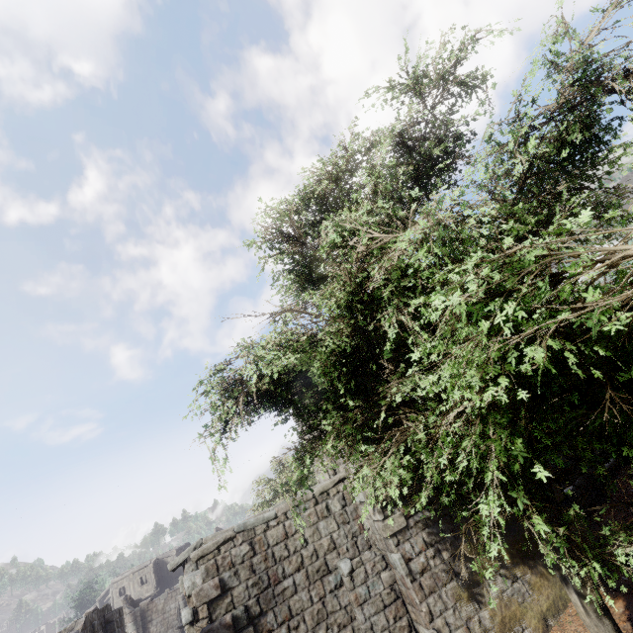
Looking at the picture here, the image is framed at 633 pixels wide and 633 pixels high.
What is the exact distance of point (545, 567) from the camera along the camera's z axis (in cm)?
884

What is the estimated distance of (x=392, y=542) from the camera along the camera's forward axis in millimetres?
8492

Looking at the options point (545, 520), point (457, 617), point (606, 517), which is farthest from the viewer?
point (606, 517)

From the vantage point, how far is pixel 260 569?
8703mm

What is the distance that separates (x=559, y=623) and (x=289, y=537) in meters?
7.28

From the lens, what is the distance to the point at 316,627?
8.30m

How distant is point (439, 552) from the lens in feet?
28.1

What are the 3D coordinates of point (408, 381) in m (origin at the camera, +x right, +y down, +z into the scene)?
(1.20, 0.84, 4.09)

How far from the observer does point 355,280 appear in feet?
13.1

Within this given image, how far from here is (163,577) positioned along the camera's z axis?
40.2 metres

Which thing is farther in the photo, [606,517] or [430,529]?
[606,517]

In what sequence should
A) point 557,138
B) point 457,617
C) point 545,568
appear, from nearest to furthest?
point 557,138 < point 457,617 < point 545,568

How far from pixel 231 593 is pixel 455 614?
5.73 m

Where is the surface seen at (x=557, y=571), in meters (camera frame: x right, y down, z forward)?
(4.61, 4.87, 6.05)

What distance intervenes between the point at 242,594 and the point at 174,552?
4415 cm

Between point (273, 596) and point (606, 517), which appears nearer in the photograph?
point (273, 596)

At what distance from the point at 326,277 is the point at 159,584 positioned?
167 feet

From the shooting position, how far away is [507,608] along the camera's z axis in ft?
26.9

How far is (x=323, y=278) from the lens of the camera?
22.2 ft

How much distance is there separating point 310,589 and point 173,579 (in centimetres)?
4464

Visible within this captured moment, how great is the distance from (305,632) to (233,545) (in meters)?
2.77

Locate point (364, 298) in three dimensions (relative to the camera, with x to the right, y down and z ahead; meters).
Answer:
(0.59, -0.22, 3.88)

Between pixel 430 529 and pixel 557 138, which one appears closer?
pixel 557 138
